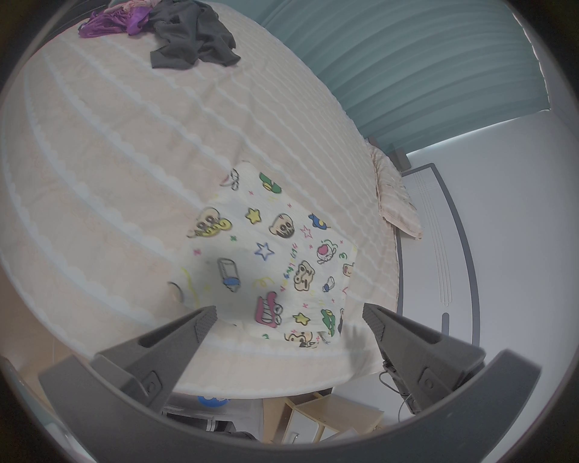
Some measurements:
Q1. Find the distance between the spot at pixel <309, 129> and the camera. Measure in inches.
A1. 17.4 inches.

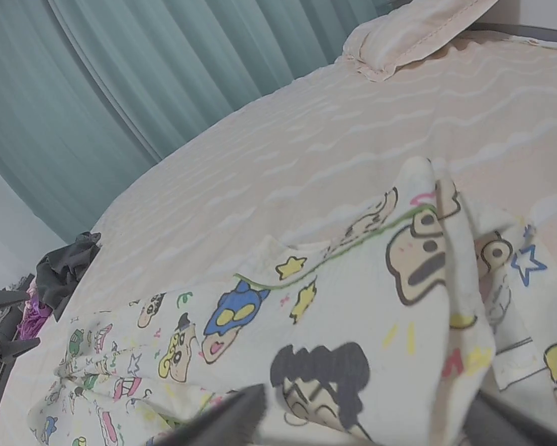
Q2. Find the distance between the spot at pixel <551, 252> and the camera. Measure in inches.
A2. 3.4 inches.

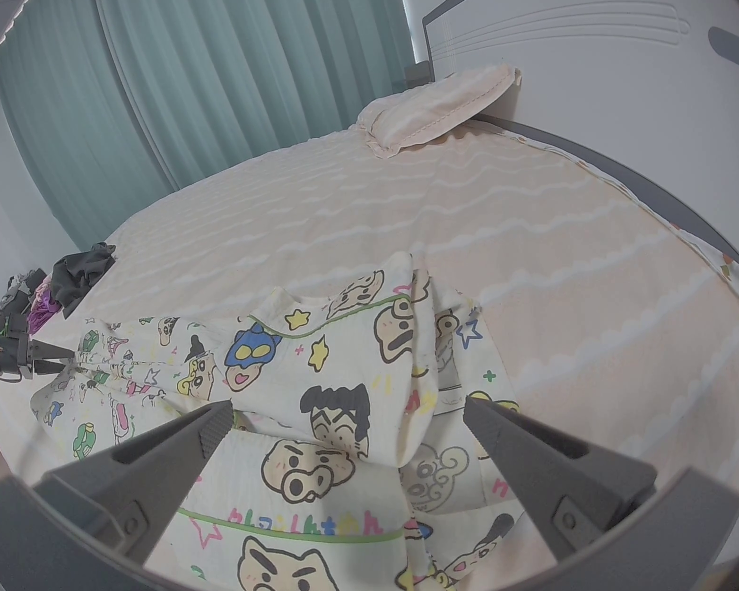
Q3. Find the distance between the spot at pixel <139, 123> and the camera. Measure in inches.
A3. 37.0 inches.

